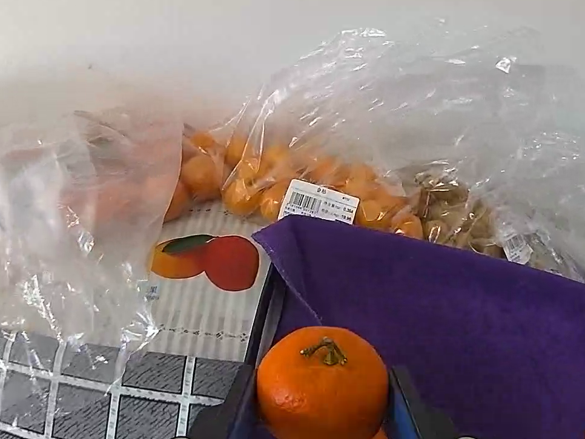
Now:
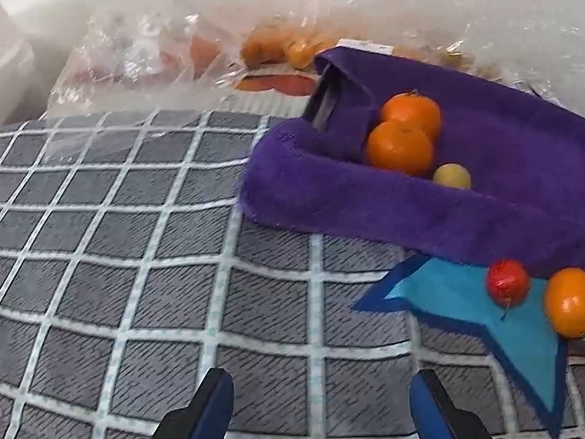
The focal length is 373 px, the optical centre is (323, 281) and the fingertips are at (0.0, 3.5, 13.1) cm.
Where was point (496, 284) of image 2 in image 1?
out of view
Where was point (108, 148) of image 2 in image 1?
[21, 404]
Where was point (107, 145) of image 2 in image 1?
[20, 398]
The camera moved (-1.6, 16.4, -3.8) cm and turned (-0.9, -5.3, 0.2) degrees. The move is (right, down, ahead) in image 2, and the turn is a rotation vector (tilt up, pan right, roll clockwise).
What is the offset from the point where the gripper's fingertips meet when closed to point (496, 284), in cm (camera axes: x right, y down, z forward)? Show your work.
In image 1: out of view, so can't triangulate
Depth ≈ 16.5 cm
Right of the camera ≈ 8.3 cm
Down from the camera ≈ 0.1 cm
From the fingertips = (right, down, depth) - fingertips = (8.3, 0.1, 16.5) - (0.0, 3.5, 13.1) = (8.3, -3.4, 3.4) cm
If I closed now, would that point be between the fingertips? no
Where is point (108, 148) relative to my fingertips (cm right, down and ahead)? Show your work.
In image 1: (21, 404)
Lens distortion: too large to triangulate
Depth ≈ 21.4 cm
Right of the camera ≈ -14.8 cm
Down from the camera ≈ -9.2 cm
From the fingertips = (right, down, depth) - fingertips = (-14.8, -9.2, 21.4) - (0.0, 3.5, 13.1) = (-14.8, -12.7, 8.3) cm
If I closed now, would that point be between the fingertips? no
